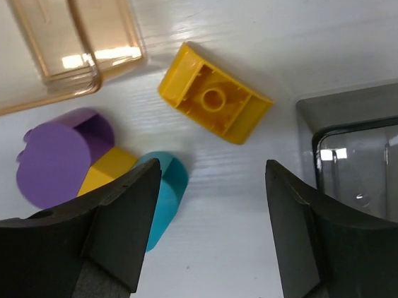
Along the gripper's axis, how far is the dark grey box seen at column 371, row 145 ahead of the jaws? Answer in centimetres. Reply in plain English.
Roughly 2.3 centimeters ahead of the tips.
Estimate the distance between the fingertips and the yellow brick seen at column 214, row 103. Answer in centimetres. Reply in plain English.
Around 3.4 centimeters, I'd say.
How far left/right must the TCP travel to sit in line with the dark grey box seen at column 371, row 145? Answer in centimetres. Reply in plain English.
Probably 9.9 centimeters right.
Sideways distance, fingertips to the tan box seen at column 53, row 34? Answer in centimetres. Reply in plain English.
9.6 centimeters left, more or less.
Suppose you drive the end effector forward by 10 centimeters. Would you still come up short of the tan box seen at column 53, row 34?
no
